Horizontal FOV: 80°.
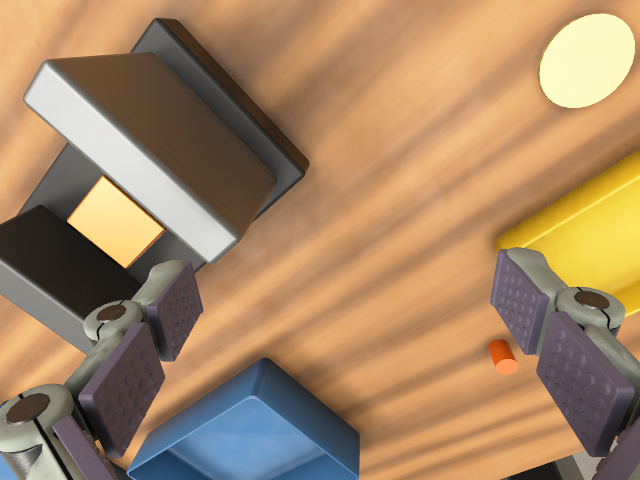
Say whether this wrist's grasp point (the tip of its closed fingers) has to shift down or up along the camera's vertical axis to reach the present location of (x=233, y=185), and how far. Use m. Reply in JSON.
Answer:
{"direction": "up", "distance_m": 0.044}

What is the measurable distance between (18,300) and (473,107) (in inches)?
13.18

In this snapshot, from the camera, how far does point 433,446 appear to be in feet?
1.381

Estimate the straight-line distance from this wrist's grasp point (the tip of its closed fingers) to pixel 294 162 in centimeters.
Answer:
13.8

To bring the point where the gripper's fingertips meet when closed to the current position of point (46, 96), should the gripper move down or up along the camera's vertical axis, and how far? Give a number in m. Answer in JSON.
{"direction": "up", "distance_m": 0.075}

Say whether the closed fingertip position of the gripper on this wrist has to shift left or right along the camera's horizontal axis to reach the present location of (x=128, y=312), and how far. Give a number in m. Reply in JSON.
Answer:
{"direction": "left", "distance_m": 0.063}

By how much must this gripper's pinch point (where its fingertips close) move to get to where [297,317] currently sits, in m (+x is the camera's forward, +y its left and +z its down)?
(0.218, 0.029, 0.058)

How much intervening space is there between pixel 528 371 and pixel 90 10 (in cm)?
45.3

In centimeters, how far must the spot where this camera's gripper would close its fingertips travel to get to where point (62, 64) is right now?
14.7

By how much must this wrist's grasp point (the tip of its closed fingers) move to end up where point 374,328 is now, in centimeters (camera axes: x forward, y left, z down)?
(21.4, -4.2, 6.7)

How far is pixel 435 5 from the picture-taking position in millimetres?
231

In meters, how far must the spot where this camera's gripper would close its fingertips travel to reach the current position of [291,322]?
0.233

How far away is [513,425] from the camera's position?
0.391 m

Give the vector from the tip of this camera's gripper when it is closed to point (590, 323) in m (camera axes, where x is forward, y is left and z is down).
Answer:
(-0.045, -0.059, 0.006)

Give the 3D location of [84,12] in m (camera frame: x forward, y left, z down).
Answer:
(0.255, 0.157, -0.152)

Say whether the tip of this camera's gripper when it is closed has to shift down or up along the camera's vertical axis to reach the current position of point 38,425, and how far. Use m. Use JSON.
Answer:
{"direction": "down", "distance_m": 0.023}

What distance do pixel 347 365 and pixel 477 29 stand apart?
0.299m

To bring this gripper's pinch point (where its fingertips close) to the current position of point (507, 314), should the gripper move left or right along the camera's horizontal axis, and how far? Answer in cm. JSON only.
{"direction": "right", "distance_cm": 5.3}

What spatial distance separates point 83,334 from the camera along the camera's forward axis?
270 millimetres

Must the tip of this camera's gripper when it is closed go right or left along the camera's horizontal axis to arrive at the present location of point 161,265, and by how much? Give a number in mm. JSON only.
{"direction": "left", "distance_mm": 63}
